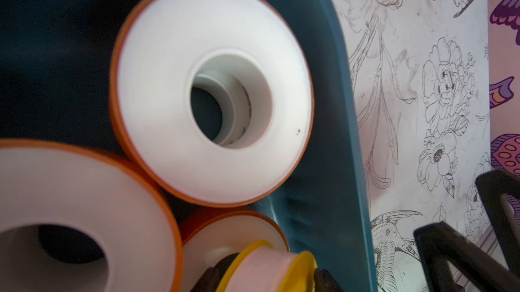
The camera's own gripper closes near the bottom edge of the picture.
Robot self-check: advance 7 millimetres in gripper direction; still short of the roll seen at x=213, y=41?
yes
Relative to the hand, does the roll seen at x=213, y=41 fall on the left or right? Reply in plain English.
With respect to the fingers, the roll seen at x=213, y=41 is located on the left.
